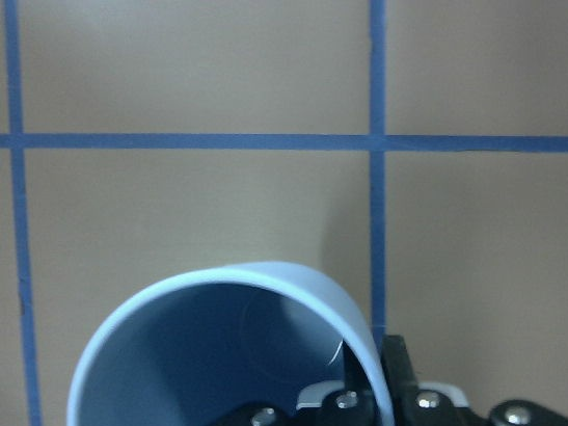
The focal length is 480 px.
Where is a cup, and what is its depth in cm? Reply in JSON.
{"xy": [247, 319], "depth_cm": 24.4}
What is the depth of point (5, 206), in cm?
31.8
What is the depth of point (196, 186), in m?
0.309
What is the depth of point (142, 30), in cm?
30.6
